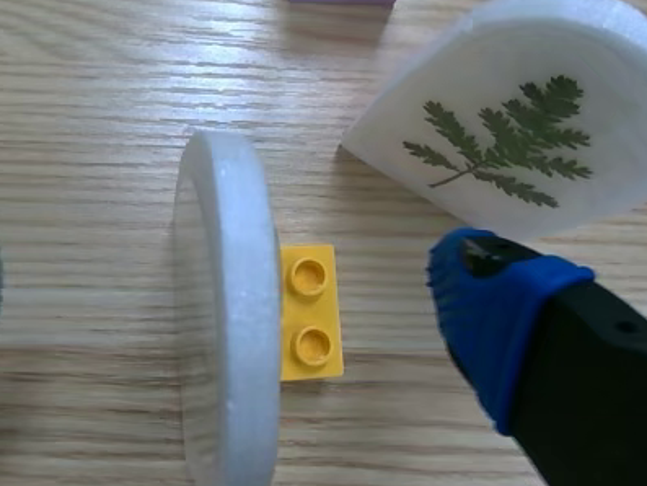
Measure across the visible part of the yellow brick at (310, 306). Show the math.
Real span ~ 3.3 cm
Endpoints: (309, 244), (313, 379)
Span in the image = sqrt((313 - 309)**2 + (379 - 244)**2) = 135 px
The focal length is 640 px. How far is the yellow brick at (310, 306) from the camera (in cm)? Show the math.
Distance = focal length * real span / span in the image = 640 * 3.3 / 135 = 15.6 cm
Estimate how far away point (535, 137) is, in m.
0.129
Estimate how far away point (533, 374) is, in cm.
9.6
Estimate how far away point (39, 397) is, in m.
0.163
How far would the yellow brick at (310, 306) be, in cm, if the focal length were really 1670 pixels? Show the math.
Distance = focal length * real span / span in the image = 1670 * 3.3 / 135 = 40.8 cm
